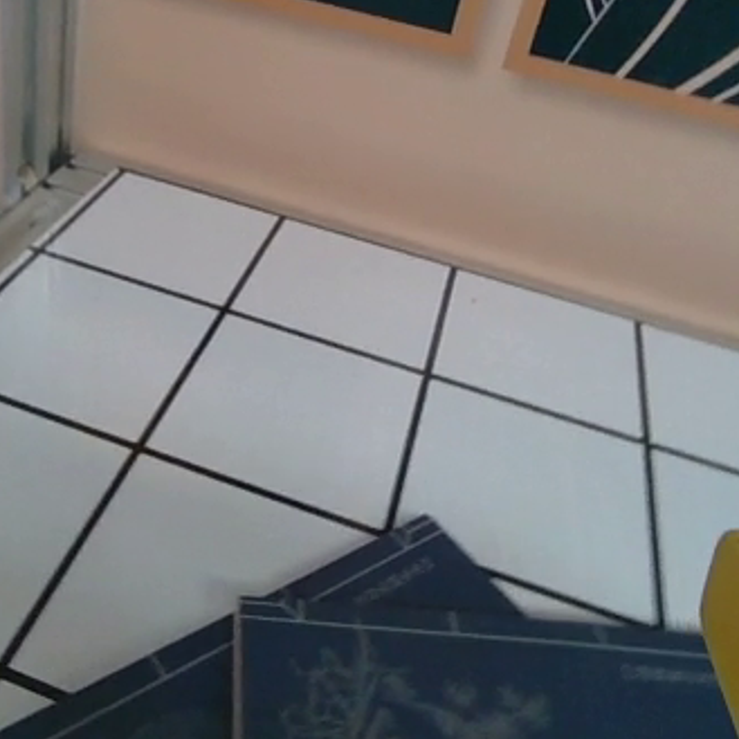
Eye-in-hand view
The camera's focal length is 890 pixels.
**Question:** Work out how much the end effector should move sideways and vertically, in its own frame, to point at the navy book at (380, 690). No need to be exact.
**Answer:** 3 centimetres right, 16 centimetres down

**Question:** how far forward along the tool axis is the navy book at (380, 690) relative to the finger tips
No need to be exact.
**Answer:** 11 centimetres

